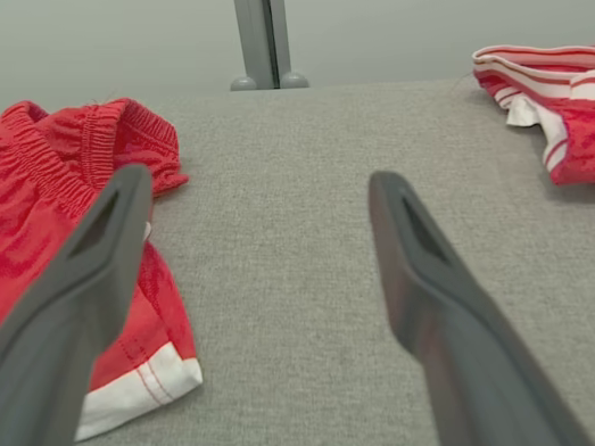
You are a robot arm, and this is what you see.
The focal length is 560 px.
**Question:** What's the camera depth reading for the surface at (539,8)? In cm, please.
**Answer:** 65.4 centimeters

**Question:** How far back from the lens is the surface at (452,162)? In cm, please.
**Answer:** 34.2 centimeters

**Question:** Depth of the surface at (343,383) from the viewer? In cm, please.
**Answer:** 23.6 centimeters

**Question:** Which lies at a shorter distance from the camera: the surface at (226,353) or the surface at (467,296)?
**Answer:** the surface at (467,296)

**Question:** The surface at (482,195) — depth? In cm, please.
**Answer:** 31.5 centimeters

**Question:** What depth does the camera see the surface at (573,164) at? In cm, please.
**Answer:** 29.0 centimeters

